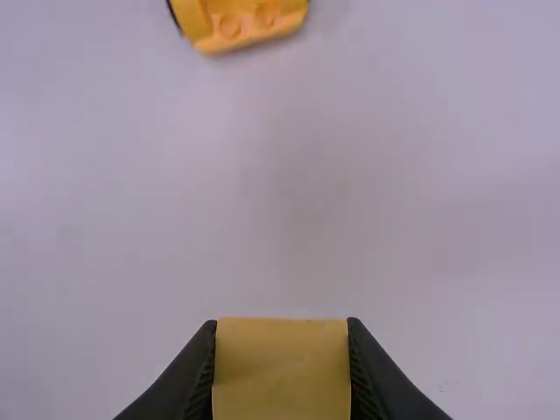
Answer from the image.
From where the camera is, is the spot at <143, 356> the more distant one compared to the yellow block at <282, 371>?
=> yes
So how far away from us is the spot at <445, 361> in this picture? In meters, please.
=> 0.215
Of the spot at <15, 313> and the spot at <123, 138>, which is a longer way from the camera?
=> spot at <15, 313>
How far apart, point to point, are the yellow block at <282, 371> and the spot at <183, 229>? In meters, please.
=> 0.128
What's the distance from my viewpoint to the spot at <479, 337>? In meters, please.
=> 0.210
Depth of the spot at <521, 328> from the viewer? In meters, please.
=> 0.208
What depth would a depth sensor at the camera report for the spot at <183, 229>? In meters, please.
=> 0.191
